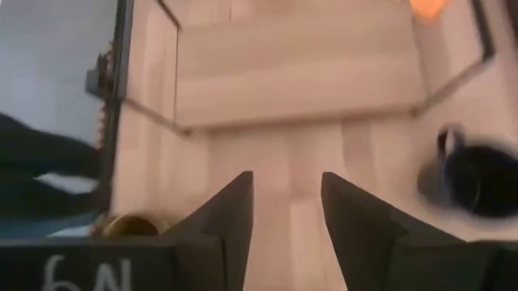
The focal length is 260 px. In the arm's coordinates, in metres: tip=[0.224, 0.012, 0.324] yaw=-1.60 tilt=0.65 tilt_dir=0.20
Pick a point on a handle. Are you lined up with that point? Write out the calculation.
Handle: pixel (454, 128)
Going straight down, the gripper lands at: (300, 212)
Gap right in the image ≈ 0.246 m
Gap up in the image ≈ 0.126 m
Image right, in the arm's axes = (cos(yaw), sin(yaw)) = (cos(-1.60), sin(-1.60)) = (-0.029, -1.000)
Image up, in the arm's axes = (-sin(yaw), cos(yaw)) = (1.000, -0.029)
Move = gap right × image right + gap up × image up = 0.246 × (-0.029, -1.000) + 0.126 × (1.000, -0.029) = (0.119, -0.250) m
Target = tip + move = (0.224, 0.012) + (0.119, -0.250) = (0.343, -0.238) m
Distance to move = √(0.119² + (-0.250)²) = 0.277 m
Lined up (within 0.02 m)? 0.277 ≥ 0.02, so no
